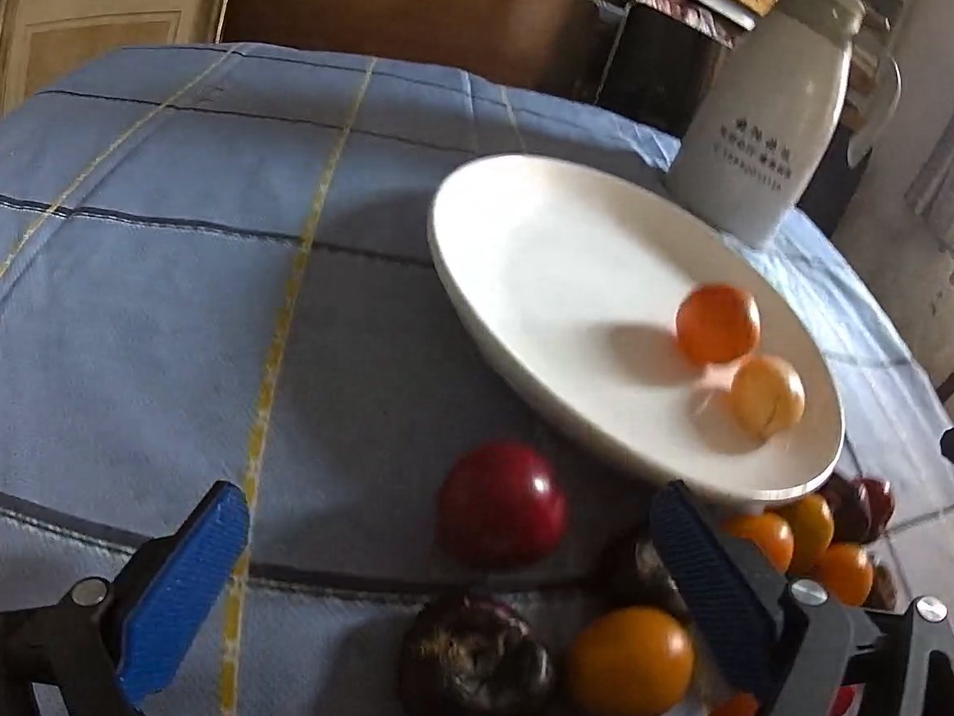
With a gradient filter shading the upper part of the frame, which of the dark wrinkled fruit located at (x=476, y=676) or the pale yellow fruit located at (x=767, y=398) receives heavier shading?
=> the pale yellow fruit
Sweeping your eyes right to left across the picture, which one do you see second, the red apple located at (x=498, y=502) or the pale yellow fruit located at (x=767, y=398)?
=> the red apple
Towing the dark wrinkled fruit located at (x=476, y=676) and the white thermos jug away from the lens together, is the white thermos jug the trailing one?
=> no
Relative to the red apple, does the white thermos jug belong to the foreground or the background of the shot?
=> the background
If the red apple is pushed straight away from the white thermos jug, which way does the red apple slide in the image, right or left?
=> left
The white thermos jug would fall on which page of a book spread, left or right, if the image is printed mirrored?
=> left
